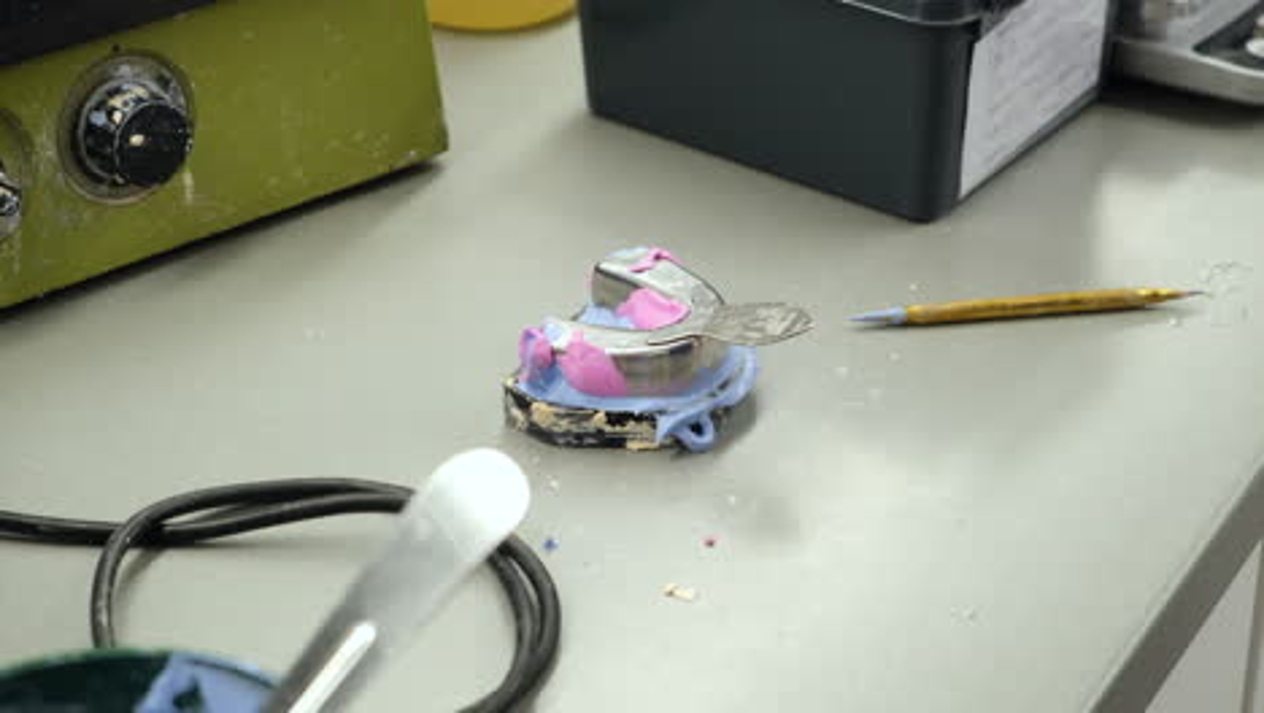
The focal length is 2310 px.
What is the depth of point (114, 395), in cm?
95.3
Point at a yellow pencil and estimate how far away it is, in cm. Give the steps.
Location: (1024, 306)
Endpoints: (854, 320), (1203, 293)
Size in pixels = sqrt((1203 - 854)**2 + (320 - 293)**2) = 350 px
Physical size ~ 14.2 cm
Depth = focal length * physical size / size in pixels = 2310 * 14.2 / 350 = 93.7 cm
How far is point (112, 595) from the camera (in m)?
0.846
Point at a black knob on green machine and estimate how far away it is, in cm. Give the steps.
Location: (133, 136)
Endpoints: (79, 130), (190, 141)
Size in pixels = sqrt((190 - 79)**2 + (141 - 130)**2) = 112 px
Physical size ~ 4.7 cm
Depth = focal length * physical size / size in pixels = 2310 * 4.7 / 112 = 96.9 cm
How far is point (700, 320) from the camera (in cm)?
90.0
